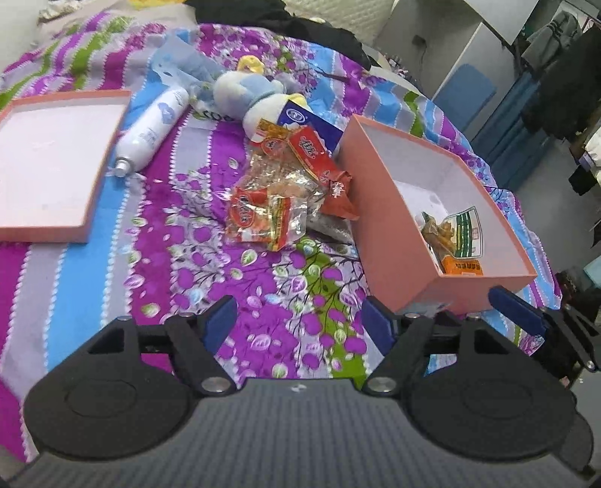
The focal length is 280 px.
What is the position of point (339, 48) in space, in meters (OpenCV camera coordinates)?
(0.134, -0.637, 0.796)

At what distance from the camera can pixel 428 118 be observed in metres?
0.828

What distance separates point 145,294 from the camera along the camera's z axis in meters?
0.256

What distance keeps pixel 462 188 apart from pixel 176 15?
1038 mm

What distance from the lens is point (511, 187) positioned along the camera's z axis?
74.52 inches

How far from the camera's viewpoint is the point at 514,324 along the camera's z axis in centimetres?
43.9

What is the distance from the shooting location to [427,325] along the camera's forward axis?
0.298ft

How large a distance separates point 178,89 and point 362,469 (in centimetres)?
56.0

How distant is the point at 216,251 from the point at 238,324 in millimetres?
97

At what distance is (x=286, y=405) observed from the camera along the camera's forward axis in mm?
53

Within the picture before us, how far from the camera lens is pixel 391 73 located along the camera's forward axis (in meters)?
1.118

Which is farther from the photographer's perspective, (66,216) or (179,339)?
(66,216)

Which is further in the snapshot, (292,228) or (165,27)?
(165,27)

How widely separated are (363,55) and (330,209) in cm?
82.6

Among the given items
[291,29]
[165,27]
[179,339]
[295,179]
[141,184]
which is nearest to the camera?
[179,339]

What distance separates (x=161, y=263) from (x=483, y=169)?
1.029m

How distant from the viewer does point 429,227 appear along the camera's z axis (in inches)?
18.56

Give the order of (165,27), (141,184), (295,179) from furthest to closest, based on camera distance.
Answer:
(165,27) > (295,179) > (141,184)

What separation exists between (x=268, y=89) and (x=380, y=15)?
180.7 cm

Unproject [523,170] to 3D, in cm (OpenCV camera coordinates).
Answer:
(186.5, -54.1, 174.7)

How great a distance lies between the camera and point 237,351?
0.855 ft

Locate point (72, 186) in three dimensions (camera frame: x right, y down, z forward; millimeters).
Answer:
(-315, -69, 290)
